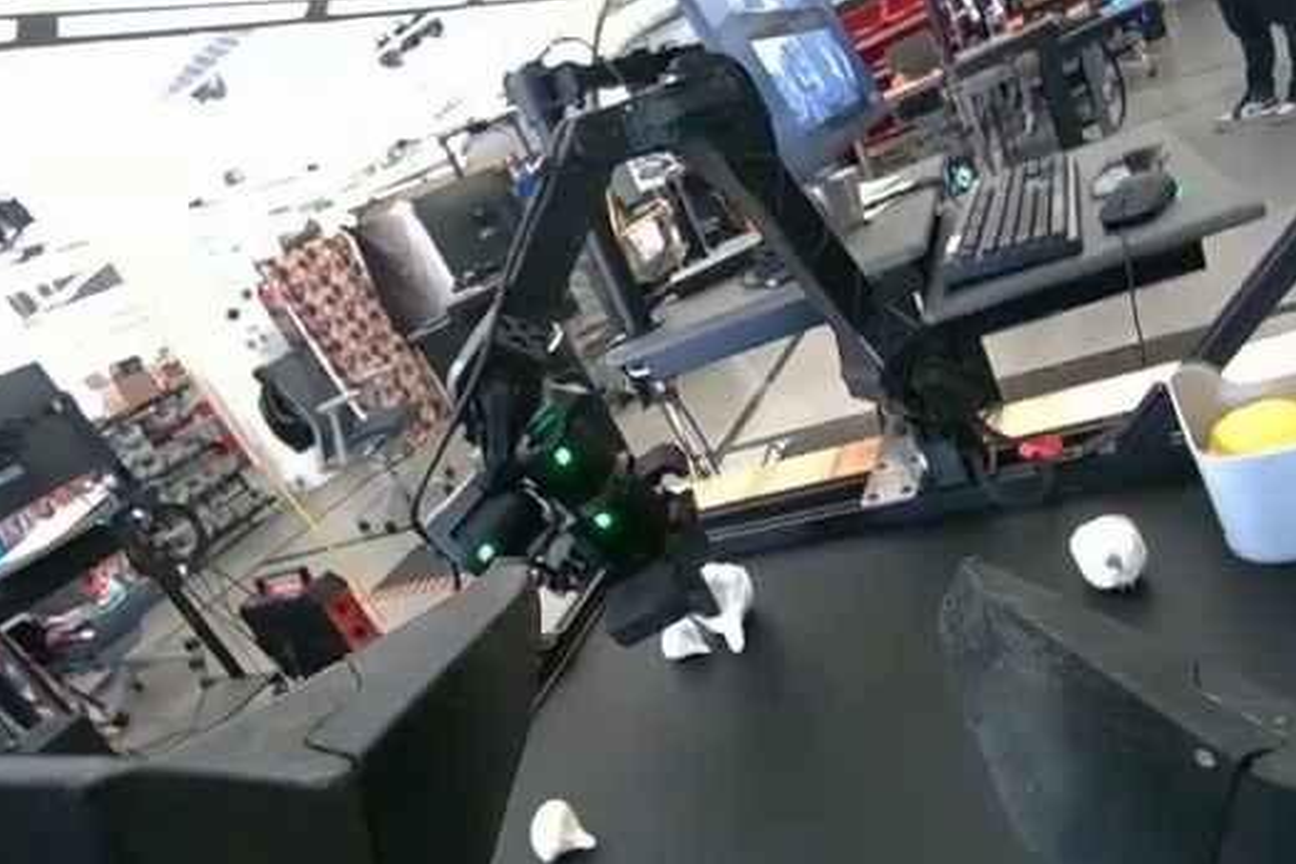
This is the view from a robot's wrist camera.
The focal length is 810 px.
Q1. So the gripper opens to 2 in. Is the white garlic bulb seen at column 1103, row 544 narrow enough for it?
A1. yes

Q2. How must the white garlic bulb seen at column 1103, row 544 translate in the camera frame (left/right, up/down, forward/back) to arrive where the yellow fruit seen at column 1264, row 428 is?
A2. 3.6 in to the right; 2.9 in up; 0.6 in back

